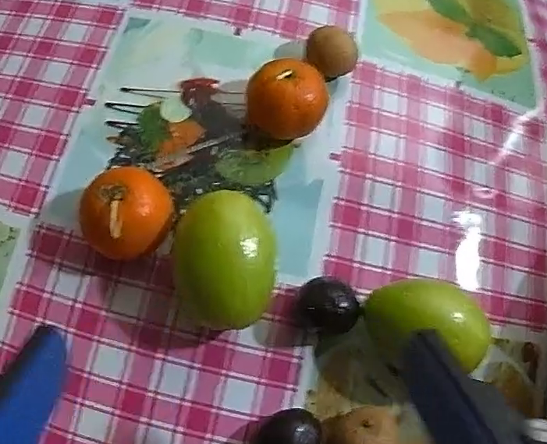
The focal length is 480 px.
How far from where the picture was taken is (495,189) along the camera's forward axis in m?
0.225

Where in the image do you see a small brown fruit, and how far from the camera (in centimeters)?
[333, 51], 21.6 centimeters

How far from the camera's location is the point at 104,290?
0.604 ft

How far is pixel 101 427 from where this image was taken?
166mm

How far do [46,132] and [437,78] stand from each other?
0.666 ft

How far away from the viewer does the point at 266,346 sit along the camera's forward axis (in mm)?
187

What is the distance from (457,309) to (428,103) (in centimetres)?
11.8

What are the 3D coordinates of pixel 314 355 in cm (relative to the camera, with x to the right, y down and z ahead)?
(1.7, 5.4, 18.9)

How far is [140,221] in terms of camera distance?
0.547 ft

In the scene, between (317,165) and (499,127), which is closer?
(317,165)

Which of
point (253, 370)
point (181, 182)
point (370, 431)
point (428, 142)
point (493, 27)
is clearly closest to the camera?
point (370, 431)

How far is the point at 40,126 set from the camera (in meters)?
0.202

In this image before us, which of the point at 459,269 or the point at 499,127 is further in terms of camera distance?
the point at 499,127

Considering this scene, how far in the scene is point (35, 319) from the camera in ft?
0.576

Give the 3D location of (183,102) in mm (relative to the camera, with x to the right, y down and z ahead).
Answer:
(-42, -56, 217)

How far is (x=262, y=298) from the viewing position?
6.56 inches

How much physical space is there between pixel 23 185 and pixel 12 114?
4.0cm

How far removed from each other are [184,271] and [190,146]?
0.070 meters
